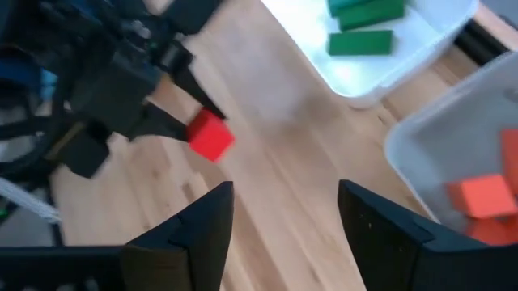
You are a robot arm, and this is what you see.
Does a tool sliding straight from the green block at pixel (353, 43) to the red-orange cube at pixel (481, 196) move toward the image's left edge?
1) no 2) yes
1
Say the red-orange cube at pixel (481, 196) is blown leftward. Does it drift toward the edge or the middle of the image?
1) the middle 2) the edge
1
After trading the spots of the red block at pixel (209, 134) and the green block at pixel (353, 43), which way would the red block at pixel (209, 134) have moved in the picture, right or left?
1) left 2) right
2
